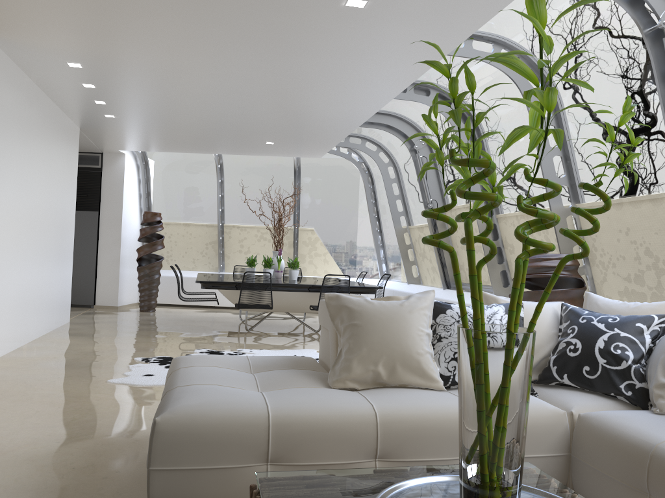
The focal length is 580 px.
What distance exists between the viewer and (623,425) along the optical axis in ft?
7.87

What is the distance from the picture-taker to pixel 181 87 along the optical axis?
625cm

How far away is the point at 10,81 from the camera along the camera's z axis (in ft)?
18.3

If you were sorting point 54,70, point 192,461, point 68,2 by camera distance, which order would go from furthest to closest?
point 54,70
point 68,2
point 192,461

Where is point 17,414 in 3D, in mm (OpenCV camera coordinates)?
(-2065, 1082, 3772)

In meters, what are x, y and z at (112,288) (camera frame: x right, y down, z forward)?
(-4.08, 0.74, 10.68)

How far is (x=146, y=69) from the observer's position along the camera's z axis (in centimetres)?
568

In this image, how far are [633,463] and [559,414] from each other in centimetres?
42

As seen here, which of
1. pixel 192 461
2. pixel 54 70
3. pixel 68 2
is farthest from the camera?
pixel 54 70

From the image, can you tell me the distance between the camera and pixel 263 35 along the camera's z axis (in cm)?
468

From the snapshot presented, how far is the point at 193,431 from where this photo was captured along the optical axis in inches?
89.1

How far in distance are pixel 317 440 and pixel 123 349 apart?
4612mm

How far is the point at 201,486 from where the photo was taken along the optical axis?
7.41ft

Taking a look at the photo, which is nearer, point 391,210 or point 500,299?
point 500,299

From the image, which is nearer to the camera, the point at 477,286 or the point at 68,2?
the point at 477,286

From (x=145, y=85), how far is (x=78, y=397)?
3.49m

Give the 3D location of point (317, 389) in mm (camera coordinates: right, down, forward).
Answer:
(-72, 664, 2718)

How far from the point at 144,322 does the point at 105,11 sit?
18.2 feet

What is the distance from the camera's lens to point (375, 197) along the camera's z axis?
457 inches

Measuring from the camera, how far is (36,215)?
21.8 feet

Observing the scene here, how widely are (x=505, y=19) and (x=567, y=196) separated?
6.02 ft

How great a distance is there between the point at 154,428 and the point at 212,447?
24 centimetres

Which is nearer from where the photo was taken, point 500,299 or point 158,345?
point 500,299
